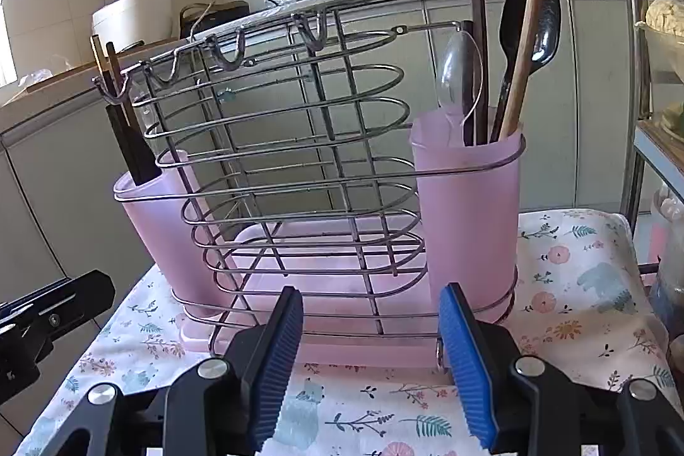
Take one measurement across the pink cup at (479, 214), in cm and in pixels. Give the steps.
Real size ~ 5.2 cm
Edges: (420, 212), (517, 216)
Apparent size = sqrt((517 - 420)**2 + (216 - 212)**2) = 97 px
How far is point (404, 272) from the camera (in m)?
0.286
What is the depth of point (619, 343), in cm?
21.3
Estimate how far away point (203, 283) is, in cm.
27.1
